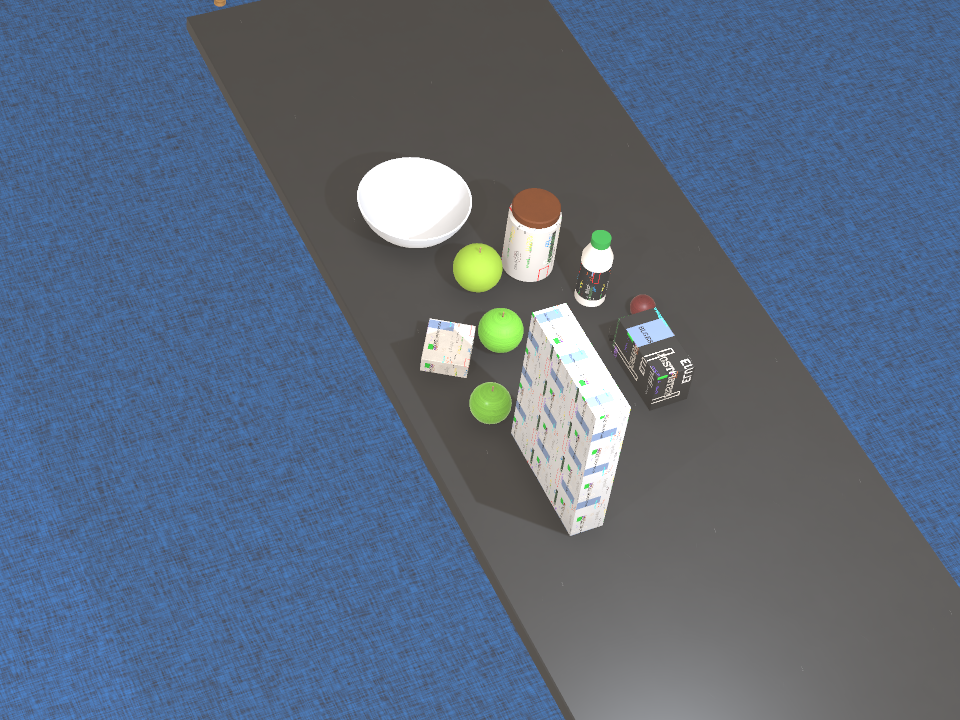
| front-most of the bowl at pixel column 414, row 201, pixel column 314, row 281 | the bowl at pixel column 414, row 201 |
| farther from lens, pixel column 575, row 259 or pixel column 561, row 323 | pixel column 575, row 259 |
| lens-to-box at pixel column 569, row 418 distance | 2.94 metres |
